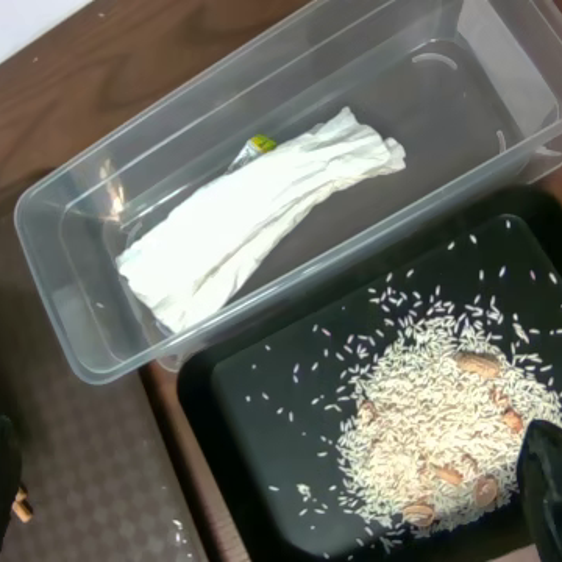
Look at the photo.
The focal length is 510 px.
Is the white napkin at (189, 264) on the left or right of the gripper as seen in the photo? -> left
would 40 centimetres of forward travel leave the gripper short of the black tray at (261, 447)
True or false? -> false
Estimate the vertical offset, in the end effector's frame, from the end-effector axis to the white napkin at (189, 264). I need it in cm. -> 6.5 centimetres down
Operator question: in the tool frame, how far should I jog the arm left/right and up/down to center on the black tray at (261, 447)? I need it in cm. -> 0.2 centimetres to the left / 19.1 centimetres down
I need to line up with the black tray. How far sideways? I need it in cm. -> 0.2 centimetres to the left
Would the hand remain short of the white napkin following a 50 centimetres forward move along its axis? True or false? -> false
